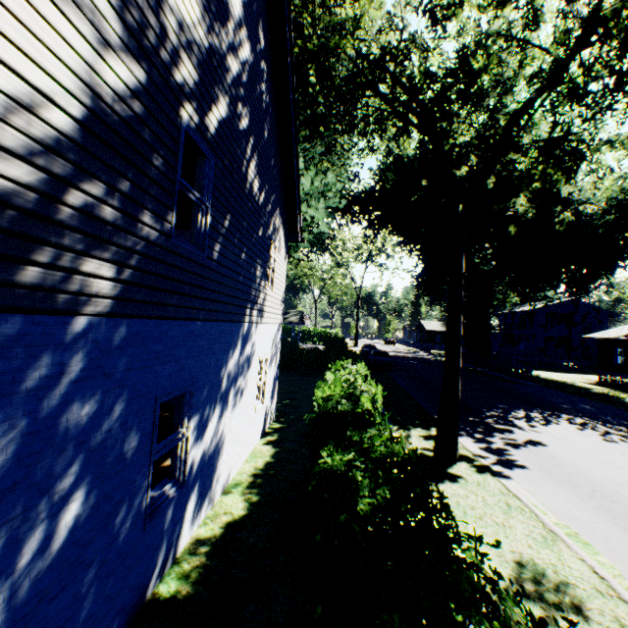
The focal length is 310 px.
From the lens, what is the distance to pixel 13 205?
203 cm

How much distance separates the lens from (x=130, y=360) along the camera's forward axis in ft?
10.8

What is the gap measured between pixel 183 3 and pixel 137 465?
548 centimetres

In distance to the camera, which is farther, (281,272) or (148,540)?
(281,272)

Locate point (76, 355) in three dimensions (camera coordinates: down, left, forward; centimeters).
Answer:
(35, 197, 260)

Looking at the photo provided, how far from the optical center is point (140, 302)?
11.1 feet

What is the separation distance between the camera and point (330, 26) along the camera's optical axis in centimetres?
1183

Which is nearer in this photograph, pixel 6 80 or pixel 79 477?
pixel 6 80

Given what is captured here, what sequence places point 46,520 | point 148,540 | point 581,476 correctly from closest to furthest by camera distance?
point 46,520, point 148,540, point 581,476

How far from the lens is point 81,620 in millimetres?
2871

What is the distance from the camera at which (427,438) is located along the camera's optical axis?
10453 millimetres

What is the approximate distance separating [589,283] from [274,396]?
39256mm

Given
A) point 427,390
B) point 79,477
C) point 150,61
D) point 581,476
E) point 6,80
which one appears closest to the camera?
point 6,80

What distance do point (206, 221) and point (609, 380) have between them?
42132mm

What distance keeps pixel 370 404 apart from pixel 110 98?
21.0 feet

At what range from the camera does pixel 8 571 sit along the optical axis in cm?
216

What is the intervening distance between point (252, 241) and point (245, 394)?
3.69 m

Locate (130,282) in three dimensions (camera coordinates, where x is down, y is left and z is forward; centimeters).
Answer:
(-33, 187, 321)

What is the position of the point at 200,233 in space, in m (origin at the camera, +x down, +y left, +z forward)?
(-1.24, 1.74, 4.82)

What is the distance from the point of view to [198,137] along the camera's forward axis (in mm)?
4383

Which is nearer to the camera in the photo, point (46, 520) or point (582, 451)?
point (46, 520)

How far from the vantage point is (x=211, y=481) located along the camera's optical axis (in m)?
5.82

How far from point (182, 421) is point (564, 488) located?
9.19 metres
